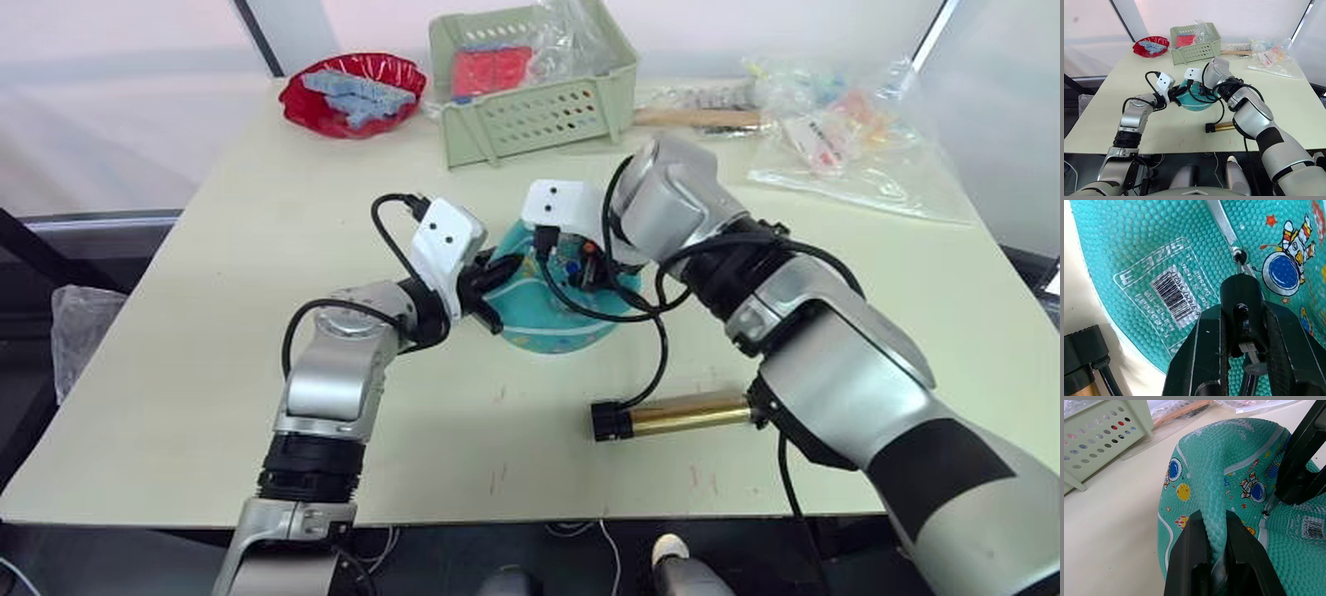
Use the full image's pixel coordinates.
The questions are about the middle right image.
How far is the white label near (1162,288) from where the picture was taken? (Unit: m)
Roughly 0.109 meters
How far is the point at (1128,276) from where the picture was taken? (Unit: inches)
Roughly 4.1 inches
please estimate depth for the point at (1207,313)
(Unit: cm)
Roughly 8.6 centimeters
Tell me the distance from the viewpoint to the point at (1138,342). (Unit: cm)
Roughly 11.6 centimeters
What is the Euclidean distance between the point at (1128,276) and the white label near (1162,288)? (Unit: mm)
Roughly 16 millimeters
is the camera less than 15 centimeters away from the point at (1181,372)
Yes
